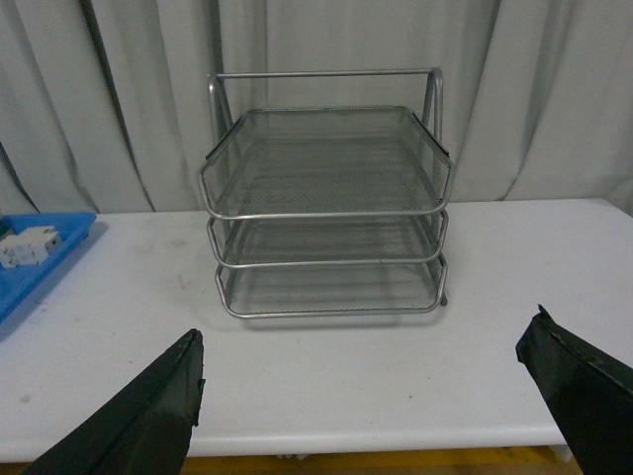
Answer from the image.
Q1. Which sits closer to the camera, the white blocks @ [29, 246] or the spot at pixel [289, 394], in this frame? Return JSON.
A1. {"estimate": "spot at pixel [289, 394]"}

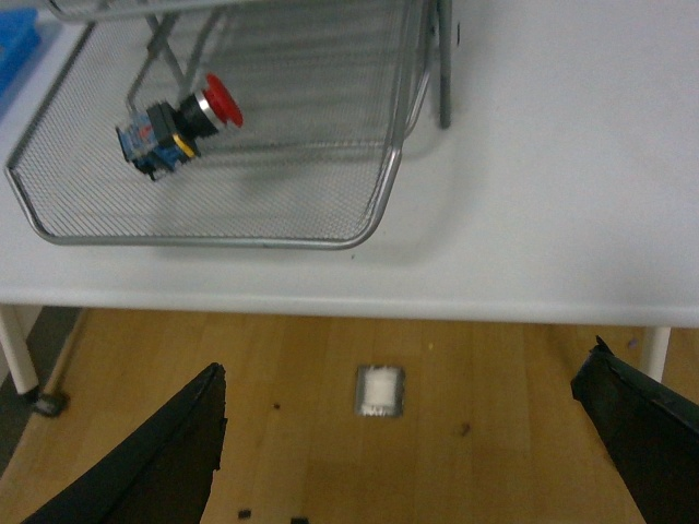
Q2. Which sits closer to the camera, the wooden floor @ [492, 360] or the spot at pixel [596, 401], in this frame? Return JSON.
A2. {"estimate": "spot at pixel [596, 401]"}

